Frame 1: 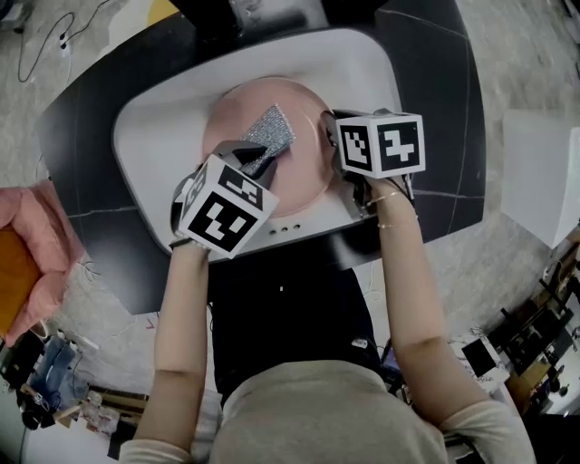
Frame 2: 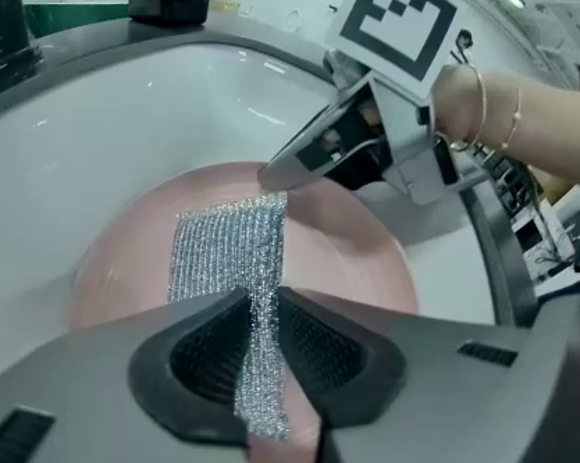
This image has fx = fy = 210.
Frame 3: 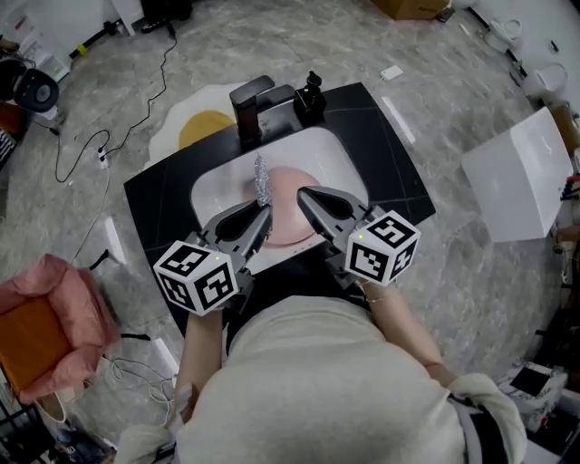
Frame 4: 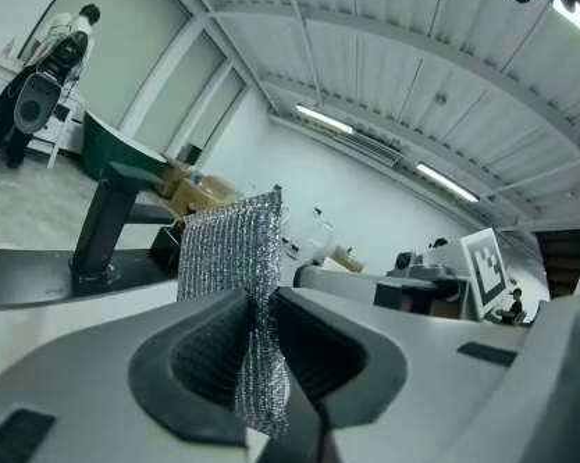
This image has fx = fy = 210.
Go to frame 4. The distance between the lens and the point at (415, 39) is 123.5 centimeters.
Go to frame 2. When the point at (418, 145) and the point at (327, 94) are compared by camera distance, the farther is the point at (327, 94).
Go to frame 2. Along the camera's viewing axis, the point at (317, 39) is 284.6 centimeters out.
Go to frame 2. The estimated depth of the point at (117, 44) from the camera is 7.8 centimeters.
